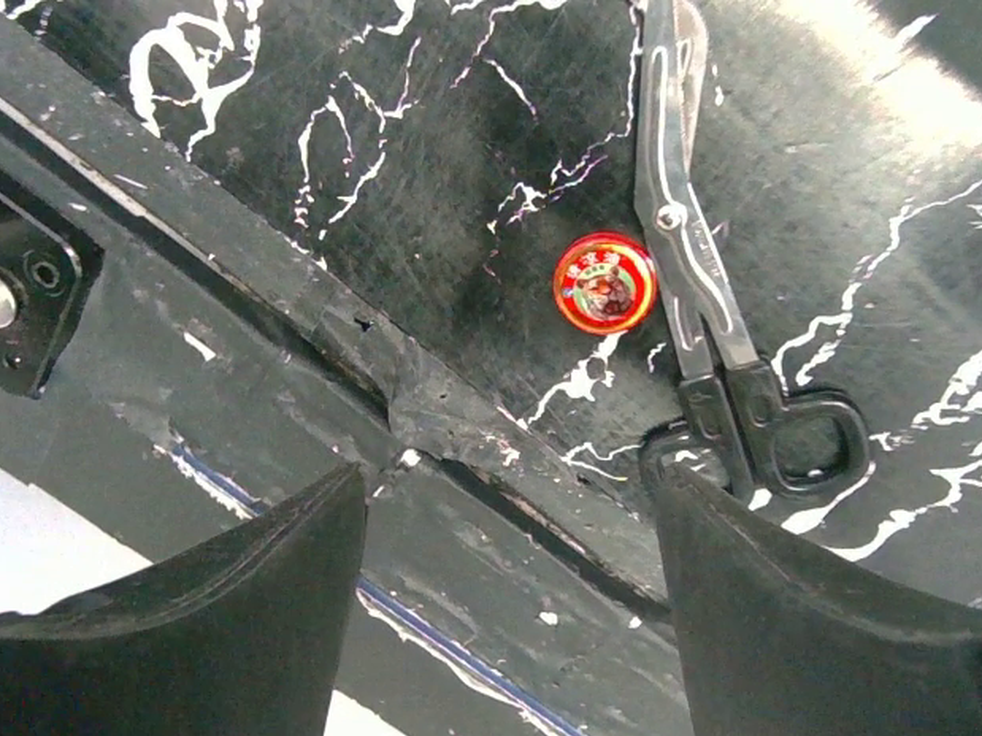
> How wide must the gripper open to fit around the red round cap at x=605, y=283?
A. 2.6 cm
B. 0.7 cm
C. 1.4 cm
A
